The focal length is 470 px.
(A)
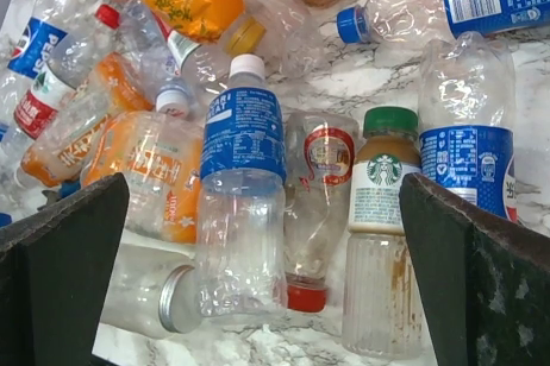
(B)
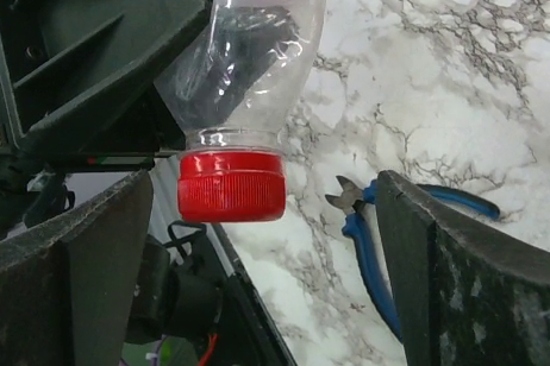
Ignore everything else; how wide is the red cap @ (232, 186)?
About 2.0 cm.

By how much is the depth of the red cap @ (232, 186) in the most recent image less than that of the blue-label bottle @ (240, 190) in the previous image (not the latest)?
20.6 cm.

